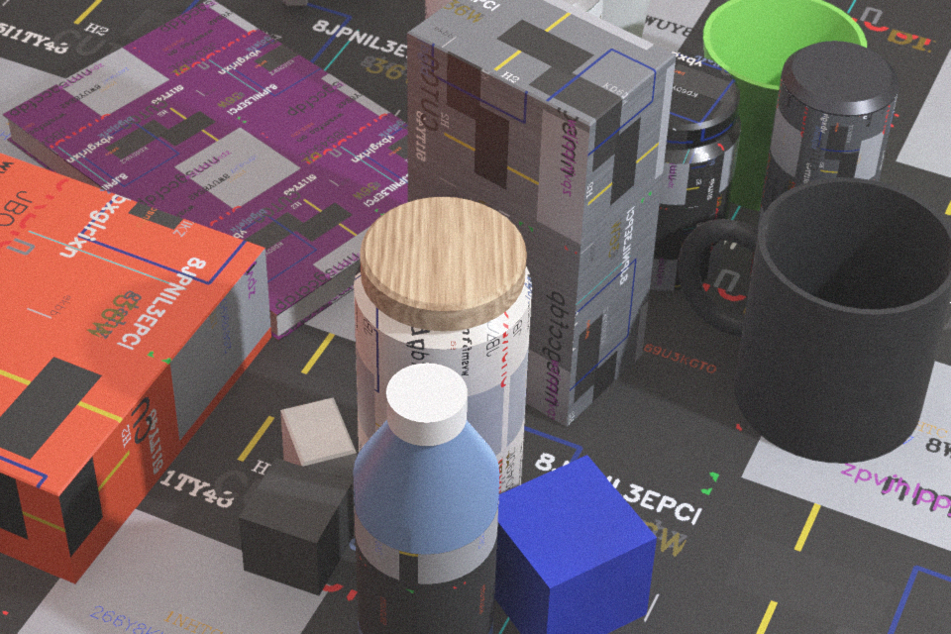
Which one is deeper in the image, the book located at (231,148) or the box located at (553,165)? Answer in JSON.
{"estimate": "book"}

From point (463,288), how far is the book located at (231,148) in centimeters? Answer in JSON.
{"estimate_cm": 30.2}

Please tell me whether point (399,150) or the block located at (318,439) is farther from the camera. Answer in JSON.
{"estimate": "point (399,150)"}

